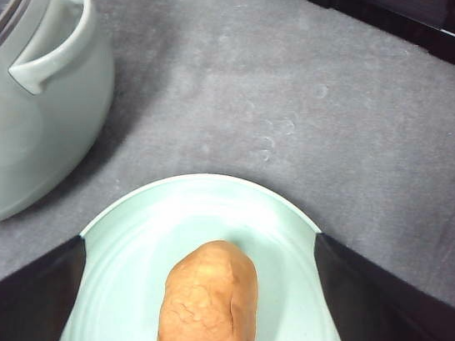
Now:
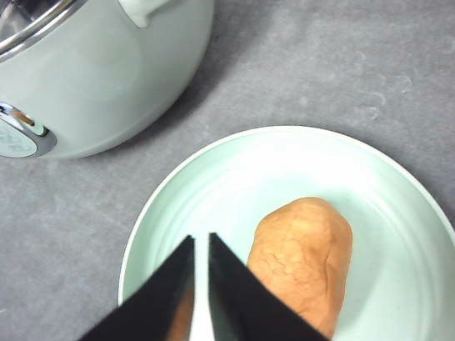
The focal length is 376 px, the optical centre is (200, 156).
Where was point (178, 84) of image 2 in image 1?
[83, 143]
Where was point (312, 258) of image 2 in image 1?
[218, 302]
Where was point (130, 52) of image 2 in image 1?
[27, 118]
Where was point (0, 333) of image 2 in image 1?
out of view
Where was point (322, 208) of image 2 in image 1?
[225, 250]
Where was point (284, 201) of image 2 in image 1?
[195, 246]
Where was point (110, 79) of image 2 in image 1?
[7, 146]
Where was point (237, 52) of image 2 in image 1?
[141, 106]
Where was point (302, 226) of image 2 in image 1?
[207, 271]
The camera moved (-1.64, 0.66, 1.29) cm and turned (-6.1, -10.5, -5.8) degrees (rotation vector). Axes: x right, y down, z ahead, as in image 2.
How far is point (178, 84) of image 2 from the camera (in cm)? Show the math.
In image 1: (83, 143)
Lens distortion: small
With the camera's turn undone = (83, 143) rotated by (6.1, 10.5, 5.8) degrees = (158, 96)
Shift in x = 158 - 178 = -20 px
Pixels from centre = 158 - 200 = -42 px
Depth = (focal length * move right - pixels from centre * move ahead) / shift = (376 * (-1.64) - (-42) * 1.29) / (-20) = (-616.64 - (-54.18)) / (-20) = -562.46 / (-20) = 28.1 cm
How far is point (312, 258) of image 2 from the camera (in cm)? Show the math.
In image 1: (218, 302)
Lens distortion: small
With the camera's turn undone = (218, 302) rotated by (6.1, 10.5, 5.8) degrees = (274, 265)
Shift in x = 274 - 312 = -38 px
Pixels from centre = 274 - 200 = 74 px
Depth = (focal length * move right - pixels from centre * move ahead) / shift = (376 * (-1.64) - 74 * 1.29) / (-38) = (-616.64 - 95.46) / (-38) = -712.1 / (-38) = 18.7 cm
